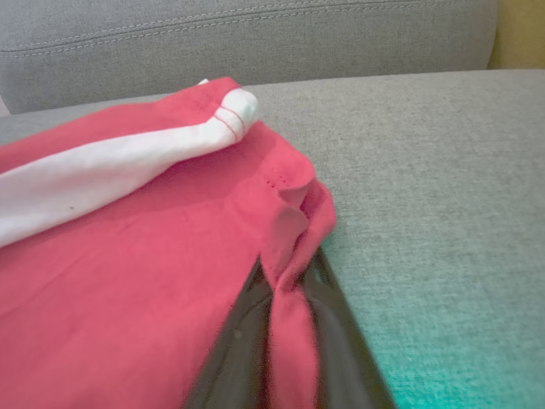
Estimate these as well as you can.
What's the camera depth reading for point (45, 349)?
9.5 centimetres

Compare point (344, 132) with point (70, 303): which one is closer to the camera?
point (70, 303)

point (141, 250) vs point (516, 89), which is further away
point (516, 89)

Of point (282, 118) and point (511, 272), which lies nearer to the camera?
point (511, 272)

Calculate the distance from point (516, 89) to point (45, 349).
24.7 centimetres

